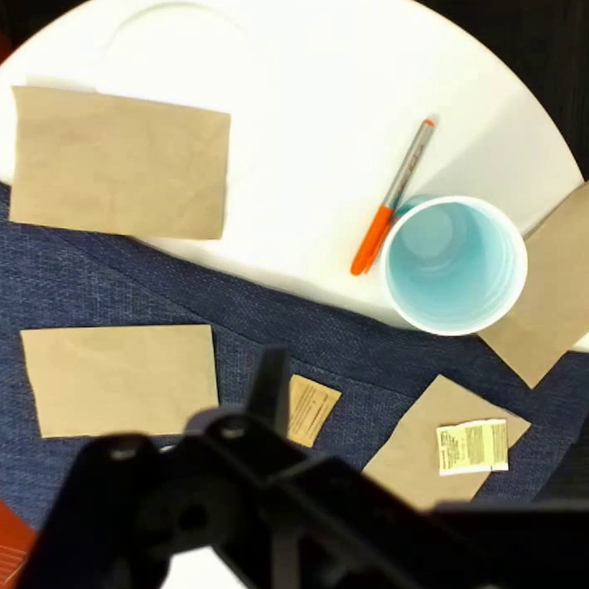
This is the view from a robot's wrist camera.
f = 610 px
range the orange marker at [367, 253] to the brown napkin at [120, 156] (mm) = 215
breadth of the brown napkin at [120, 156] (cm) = 10.7
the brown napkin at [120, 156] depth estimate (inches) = 19.0
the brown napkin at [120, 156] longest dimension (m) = 0.163
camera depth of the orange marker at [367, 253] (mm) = 519
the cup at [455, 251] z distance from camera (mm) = 525
